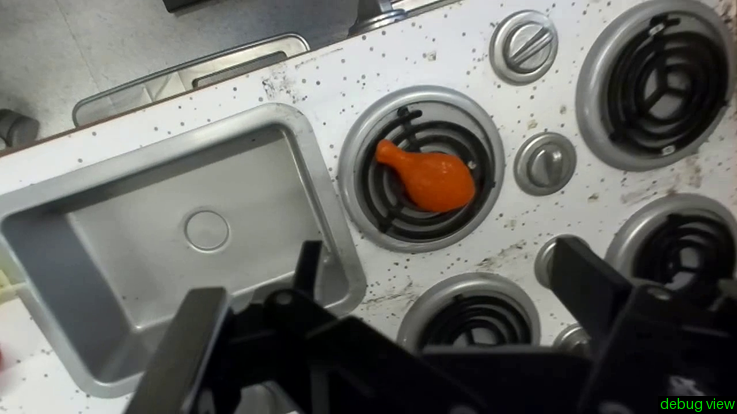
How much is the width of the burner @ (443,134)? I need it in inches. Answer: 5.1
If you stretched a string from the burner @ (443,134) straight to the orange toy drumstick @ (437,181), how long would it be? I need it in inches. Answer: 1.5
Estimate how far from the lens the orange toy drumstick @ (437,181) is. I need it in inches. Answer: 12.0
